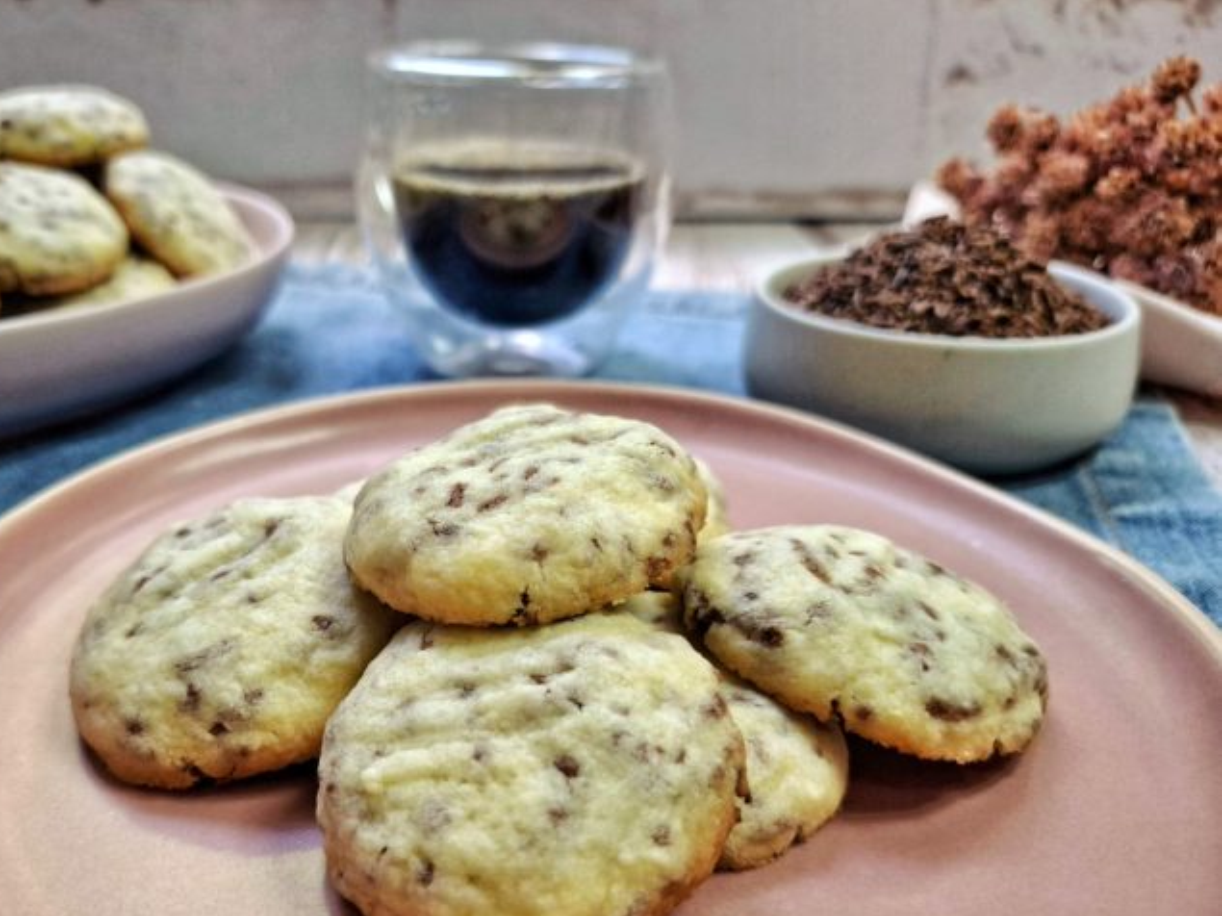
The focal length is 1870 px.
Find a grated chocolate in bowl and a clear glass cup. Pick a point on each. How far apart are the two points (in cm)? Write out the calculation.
Grated chocolate in bowl: at (945, 285), depth ≈ 41.0 cm
Clear glass cup: at (514, 199), depth ≈ 44.6 cm
Gap in the image plane ≈ 9.8 cm
Depth gap = 44.6 - 41.0 = 3.6 cm
Distance = sqrt(gap in the image plane^2 + depth gap^2) = sqrt(9.8^2 + 3.6^2) = 10.4 cm
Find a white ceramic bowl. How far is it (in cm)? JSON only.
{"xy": [949, 376], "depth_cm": 39.5}
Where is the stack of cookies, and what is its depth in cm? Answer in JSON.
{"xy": [541, 682], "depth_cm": 28.3}
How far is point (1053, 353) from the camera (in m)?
0.392
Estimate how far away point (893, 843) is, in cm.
29.1
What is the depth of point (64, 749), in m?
0.305
